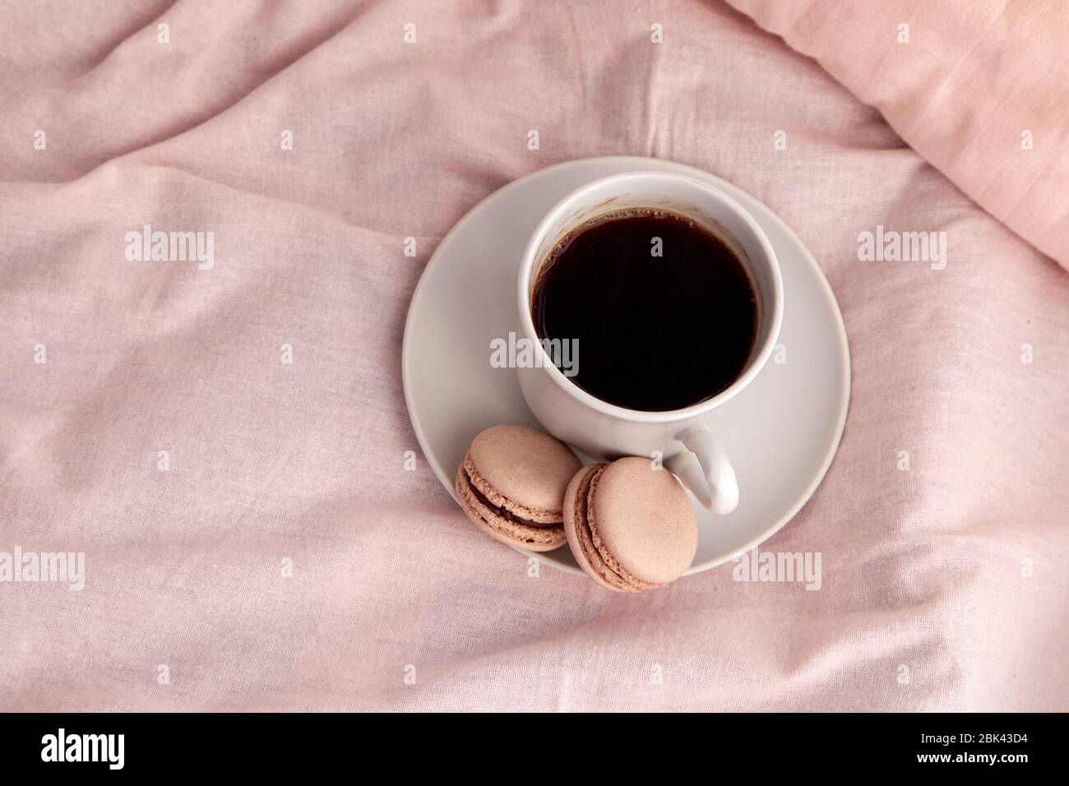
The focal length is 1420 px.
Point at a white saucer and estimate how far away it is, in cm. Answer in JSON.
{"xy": [747, 423], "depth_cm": 49.4}
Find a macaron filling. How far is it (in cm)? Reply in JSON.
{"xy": [598, 543], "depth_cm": 45.9}
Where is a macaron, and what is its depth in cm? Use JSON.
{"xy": [630, 524], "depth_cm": 45.3}
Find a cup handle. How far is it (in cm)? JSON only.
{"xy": [705, 469], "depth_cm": 43.0}
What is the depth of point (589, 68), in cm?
54.4
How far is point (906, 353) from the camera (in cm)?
51.8
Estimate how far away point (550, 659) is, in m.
0.494
